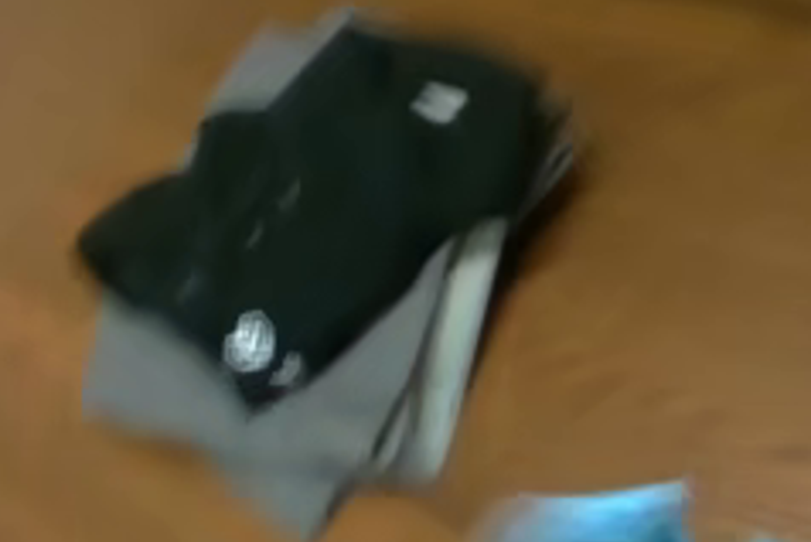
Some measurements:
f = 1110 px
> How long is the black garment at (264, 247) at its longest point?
~231 mm
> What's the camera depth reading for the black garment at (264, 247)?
~610 mm
